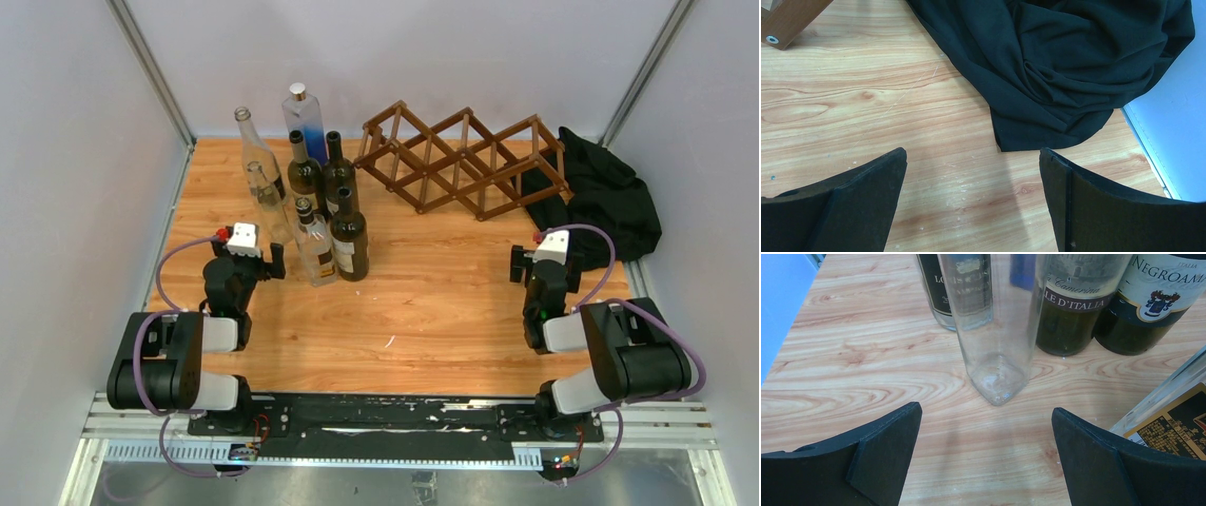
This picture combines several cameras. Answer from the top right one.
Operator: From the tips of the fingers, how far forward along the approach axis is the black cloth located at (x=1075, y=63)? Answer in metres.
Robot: The fingertips would come level with the black cloth located at (x=1075, y=63) after a forward move of 0.094 m.
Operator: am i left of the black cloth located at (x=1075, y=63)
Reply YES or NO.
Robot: YES.
